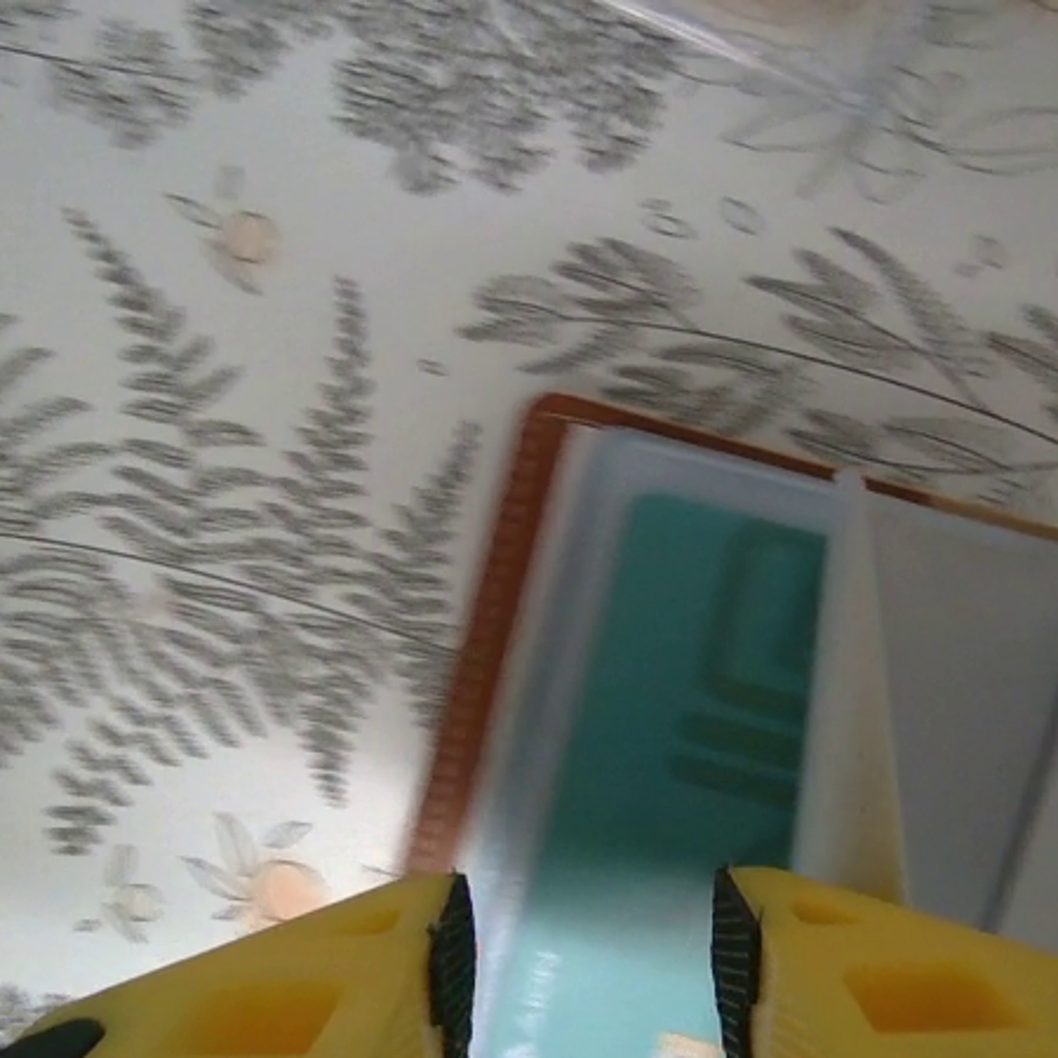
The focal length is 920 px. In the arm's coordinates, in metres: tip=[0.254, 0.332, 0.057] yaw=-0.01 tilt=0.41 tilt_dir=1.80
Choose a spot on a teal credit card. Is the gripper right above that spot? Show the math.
Teal credit card: at (673, 753)
Spot straight below the gripper: (617, 816)
Error right in the picture ≈ 0.008 m
Error up in the picture ≈ 0.009 m
Picture right, in the arm's axes = (cos(yaw), sin(yaw)) = (cos(-0.01), sin(-0.01)) = (1.000, -0.010)
Picture up, in the arm's axes = (-sin(yaw), cos(yaw)) = (0.010, 1.000)
Move = error right × picture right + error up × picture up = 0.008 × (1.000, -0.010) + 0.009 × (0.010, 1.000) = (0.008, 0.009) m
Goal = tip + move = (0.254, 0.332) + (0.008, 0.009) = (0.262, 0.341) m
Distance to move = √(0.008² + 0.009²) = 0.012 m
Lined up (within 0.02 m)? 0.012 < 0.02, so yes
